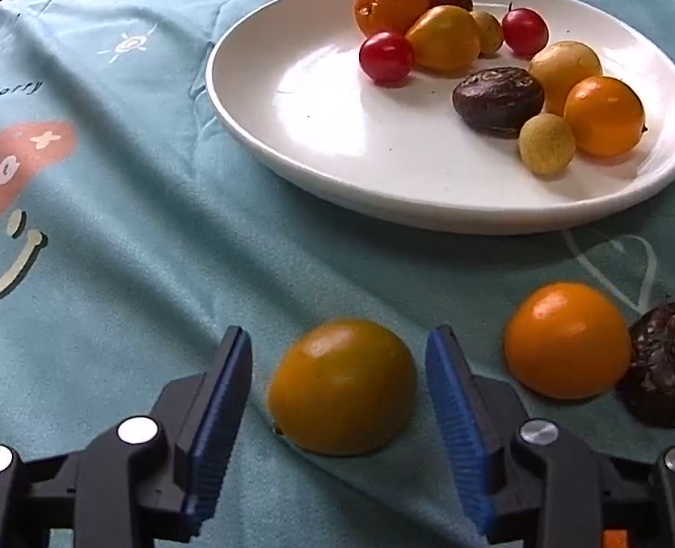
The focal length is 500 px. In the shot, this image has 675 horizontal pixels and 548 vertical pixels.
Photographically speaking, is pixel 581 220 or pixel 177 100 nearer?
pixel 581 220

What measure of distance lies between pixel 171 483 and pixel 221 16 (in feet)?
1.10

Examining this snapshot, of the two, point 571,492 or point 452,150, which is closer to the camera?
point 571,492

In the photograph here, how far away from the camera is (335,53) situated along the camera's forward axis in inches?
10.98

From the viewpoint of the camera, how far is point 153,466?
77mm

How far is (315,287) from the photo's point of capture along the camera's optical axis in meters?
0.17

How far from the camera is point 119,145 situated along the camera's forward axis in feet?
0.72

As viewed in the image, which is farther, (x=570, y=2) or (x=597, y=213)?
(x=570, y=2)

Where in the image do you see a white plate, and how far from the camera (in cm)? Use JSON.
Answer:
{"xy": [337, 152], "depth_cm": 21.8}

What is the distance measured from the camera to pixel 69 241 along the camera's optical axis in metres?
0.19

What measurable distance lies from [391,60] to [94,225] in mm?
169

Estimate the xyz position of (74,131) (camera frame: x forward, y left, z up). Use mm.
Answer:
(240, 146, 75)

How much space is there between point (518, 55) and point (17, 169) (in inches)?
11.90

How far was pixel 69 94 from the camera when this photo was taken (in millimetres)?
254

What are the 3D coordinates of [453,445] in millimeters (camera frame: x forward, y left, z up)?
(94, -23, -35)

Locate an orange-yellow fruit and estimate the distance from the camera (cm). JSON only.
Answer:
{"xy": [342, 384], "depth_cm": 12.4}

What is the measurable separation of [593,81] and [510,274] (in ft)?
0.33

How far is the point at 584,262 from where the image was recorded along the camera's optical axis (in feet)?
0.57

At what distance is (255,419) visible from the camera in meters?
0.15
